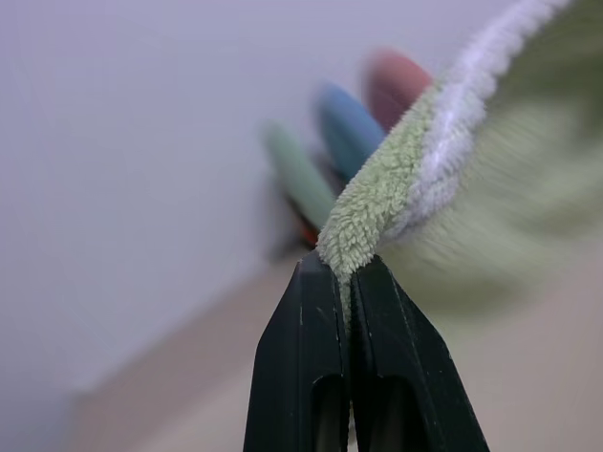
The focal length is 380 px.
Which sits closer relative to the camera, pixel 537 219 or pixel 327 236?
pixel 327 236

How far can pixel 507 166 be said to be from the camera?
4.35 inches

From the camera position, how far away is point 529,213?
4.60 inches

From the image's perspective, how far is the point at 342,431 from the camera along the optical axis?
0.215ft

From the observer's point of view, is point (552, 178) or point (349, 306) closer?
point (349, 306)

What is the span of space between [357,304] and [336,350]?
0.039ft

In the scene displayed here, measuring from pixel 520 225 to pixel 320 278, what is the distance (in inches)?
3.04

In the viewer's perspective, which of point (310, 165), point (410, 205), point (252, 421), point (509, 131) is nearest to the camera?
point (252, 421)

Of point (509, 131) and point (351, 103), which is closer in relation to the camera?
point (509, 131)

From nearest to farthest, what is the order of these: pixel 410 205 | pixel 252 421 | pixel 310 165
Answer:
1. pixel 252 421
2. pixel 410 205
3. pixel 310 165

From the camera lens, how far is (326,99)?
42.4 cm

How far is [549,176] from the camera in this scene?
115 mm

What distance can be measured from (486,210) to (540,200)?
20 mm

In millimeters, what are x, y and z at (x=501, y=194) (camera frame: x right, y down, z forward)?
(60, -9, 113)

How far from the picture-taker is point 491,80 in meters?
0.077

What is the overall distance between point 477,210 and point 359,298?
58 millimetres

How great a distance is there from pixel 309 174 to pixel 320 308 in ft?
1.072

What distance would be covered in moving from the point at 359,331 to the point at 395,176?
0.104 ft

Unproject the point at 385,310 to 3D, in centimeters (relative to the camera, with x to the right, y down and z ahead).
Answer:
(1.6, 1.6, 7.0)

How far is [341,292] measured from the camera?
0.077 m

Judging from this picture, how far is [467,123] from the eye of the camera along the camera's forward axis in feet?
0.254

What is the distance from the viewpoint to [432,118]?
0.077m

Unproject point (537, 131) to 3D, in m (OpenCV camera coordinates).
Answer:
(0.068, -0.028, 0.109)
